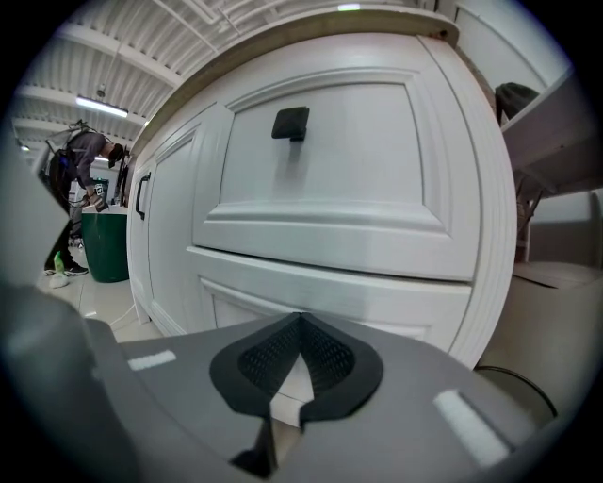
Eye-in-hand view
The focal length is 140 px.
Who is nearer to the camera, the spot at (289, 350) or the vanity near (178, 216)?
The spot at (289, 350).

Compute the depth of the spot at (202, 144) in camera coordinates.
14.8cm.

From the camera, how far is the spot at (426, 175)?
7.6cm.

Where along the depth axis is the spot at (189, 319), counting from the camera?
18.3cm.

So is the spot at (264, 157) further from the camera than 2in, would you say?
Yes.

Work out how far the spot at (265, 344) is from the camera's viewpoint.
6.2cm.

